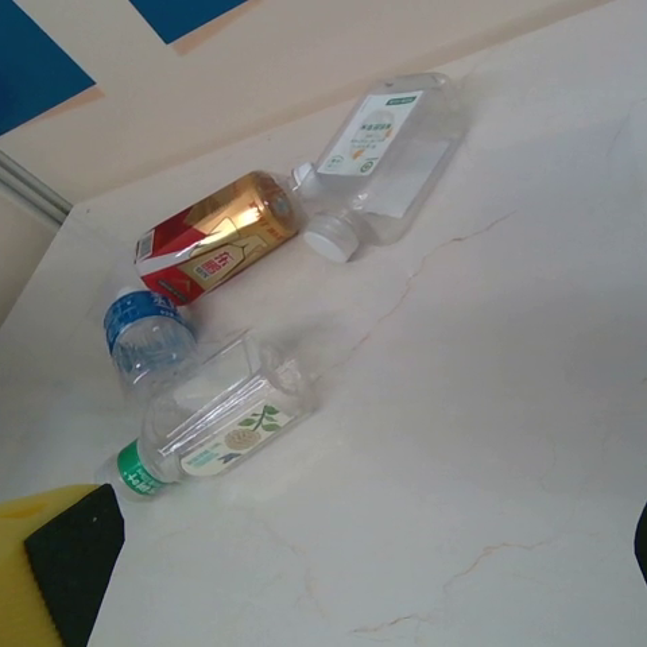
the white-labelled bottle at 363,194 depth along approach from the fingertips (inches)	12.3
